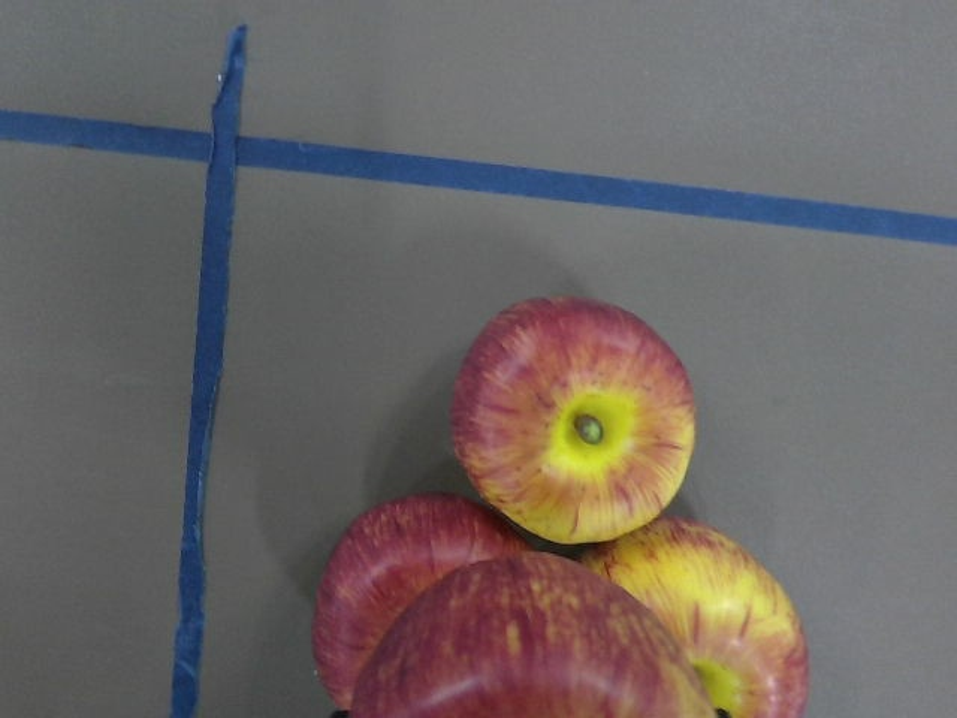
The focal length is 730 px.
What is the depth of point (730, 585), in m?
0.19
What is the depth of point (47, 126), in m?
0.22
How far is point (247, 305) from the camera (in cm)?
23.0
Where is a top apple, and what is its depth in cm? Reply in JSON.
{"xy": [573, 403], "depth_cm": 18.6}
